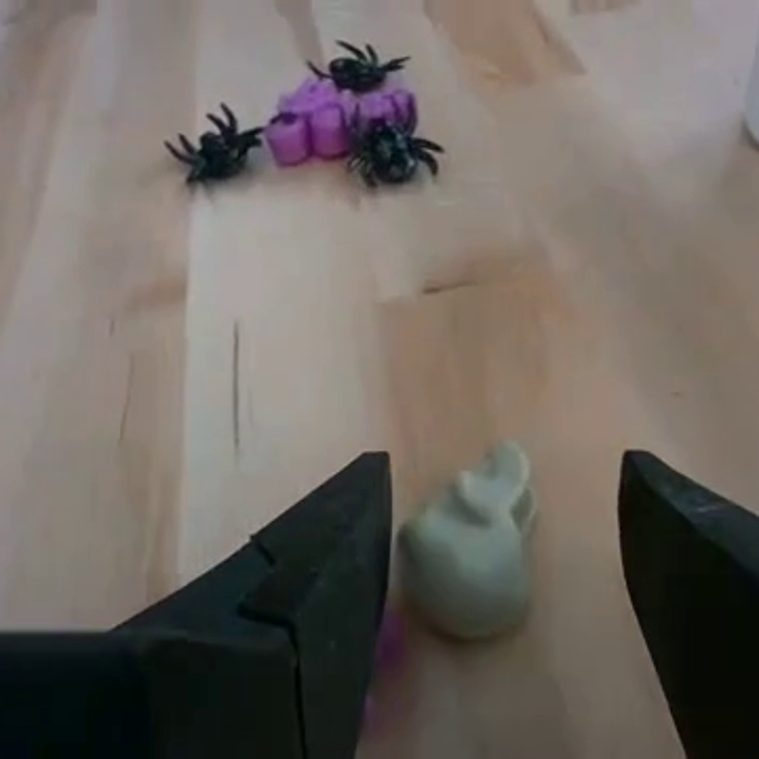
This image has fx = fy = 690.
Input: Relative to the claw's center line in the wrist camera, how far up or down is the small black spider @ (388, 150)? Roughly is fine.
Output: 2 inches up
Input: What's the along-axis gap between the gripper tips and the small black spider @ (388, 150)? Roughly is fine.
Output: 4 inches
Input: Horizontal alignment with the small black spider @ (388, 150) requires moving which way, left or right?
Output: left
